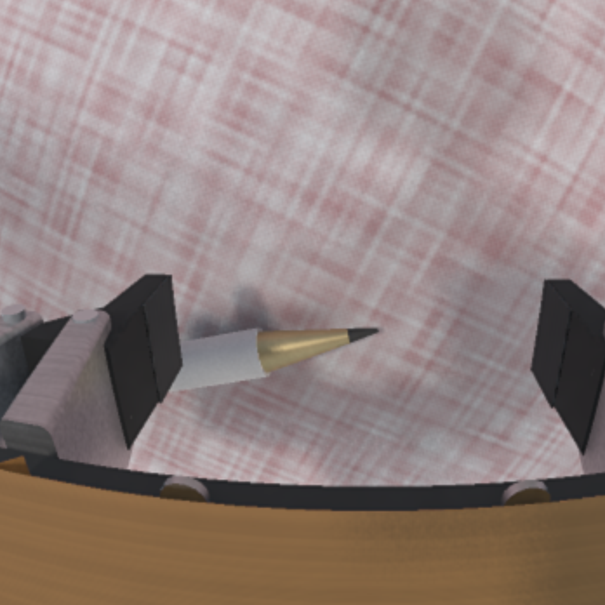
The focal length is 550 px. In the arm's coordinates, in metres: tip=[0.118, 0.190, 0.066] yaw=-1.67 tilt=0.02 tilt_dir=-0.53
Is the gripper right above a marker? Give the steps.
Marker: pixel (254, 353)
Spot straight below the gripper: (356, 261)
Offset right in the image ≈ -0.027 m
Offset up in the image ≈ -0.022 m
Image right, in the arm's axes = (cos(yaw), sin(yaw)) = (cos(-1.67), sin(-1.67)) = (-0.099, -0.995)
Image up, in the arm's axes = (-sin(yaw), cos(yaw)) = (0.995, -0.099)
Move = offset right · image right + offset up · image up = -0.027 · (-0.099, -0.995) + (-0.022) · (0.995, -0.099) = (-0.019, 0.029) m
New position = tip + move = (0.118, 0.190) + (-0.019, 0.029) = (0.099, 0.219) m
Length of the move = √((-0.019)² + 0.029²) = 0.035 m
Lined up (within 0.02 m)? 0.035 ≥ 0.02, so no
